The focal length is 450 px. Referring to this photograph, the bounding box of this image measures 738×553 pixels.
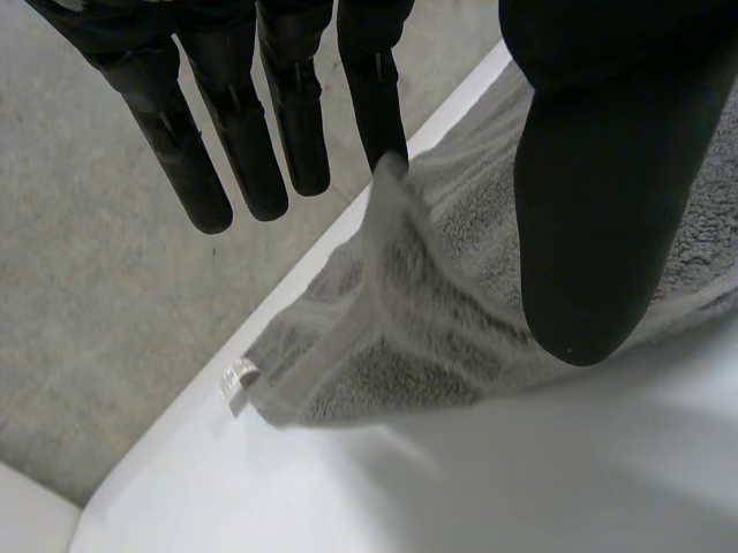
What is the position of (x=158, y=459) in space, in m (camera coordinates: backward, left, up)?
(-0.488, 0.230, -0.194)

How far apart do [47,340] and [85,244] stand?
5.07 inches

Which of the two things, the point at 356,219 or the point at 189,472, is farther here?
the point at 356,219

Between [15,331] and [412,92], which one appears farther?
[412,92]

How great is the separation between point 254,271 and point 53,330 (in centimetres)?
26.2

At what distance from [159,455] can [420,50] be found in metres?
0.729

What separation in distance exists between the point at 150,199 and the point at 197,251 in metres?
0.092

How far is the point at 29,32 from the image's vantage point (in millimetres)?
553

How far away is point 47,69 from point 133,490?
51.6 centimetres

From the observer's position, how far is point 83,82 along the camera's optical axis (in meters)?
0.576

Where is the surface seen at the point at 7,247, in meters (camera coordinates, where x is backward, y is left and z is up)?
(-0.547, 0.442, 0.041)

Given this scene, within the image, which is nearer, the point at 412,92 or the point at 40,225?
the point at 40,225

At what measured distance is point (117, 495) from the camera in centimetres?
50.0

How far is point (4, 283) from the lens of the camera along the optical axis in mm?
546

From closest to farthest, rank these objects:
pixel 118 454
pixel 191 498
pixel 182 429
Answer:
1. pixel 191 498
2. pixel 182 429
3. pixel 118 454

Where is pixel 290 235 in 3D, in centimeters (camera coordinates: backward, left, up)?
(-68.9, 12.2, 6.8)

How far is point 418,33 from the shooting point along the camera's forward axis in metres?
0.776

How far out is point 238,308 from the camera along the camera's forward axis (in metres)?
0.660

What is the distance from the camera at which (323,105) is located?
2.327 feet

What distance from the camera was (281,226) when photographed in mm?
684

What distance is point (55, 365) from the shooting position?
56.9cm

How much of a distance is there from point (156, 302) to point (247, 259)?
0.136 m

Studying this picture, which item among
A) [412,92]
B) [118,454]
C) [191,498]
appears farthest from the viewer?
[412,92]
